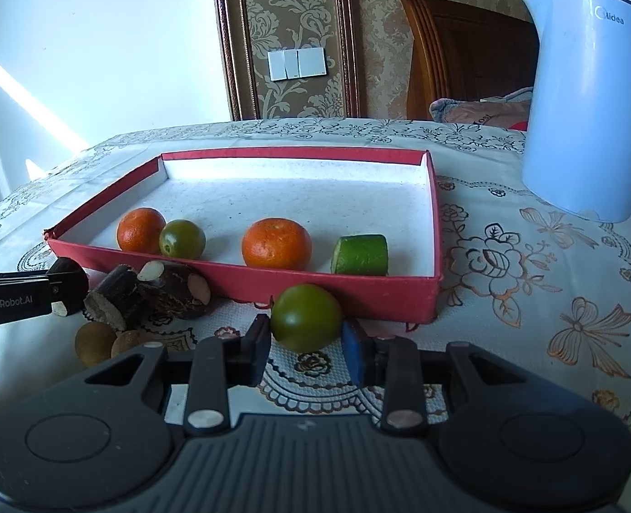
the spot at <306, 160> or the spot at <384, 219> nearer camera - the spot at <384, 219>
estimated 3D distance, the spot at <306, 160> to the spot at <308, 422> - 311 millimetres
real distance the spot at <531, 149> to the spot at <506, 90> - 1189 millimetres
the spot at <531, 149> camera distance - 299 millimetres
distance from camera to the spot at <322, 300> - 141 millimetres
